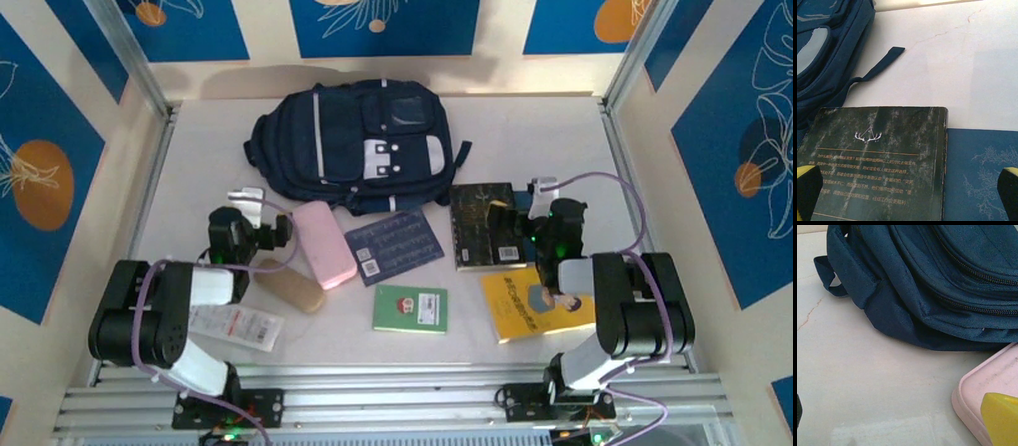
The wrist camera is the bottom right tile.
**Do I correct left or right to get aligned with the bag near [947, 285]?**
Right.

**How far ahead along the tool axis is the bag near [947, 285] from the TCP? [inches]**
2.9 in.

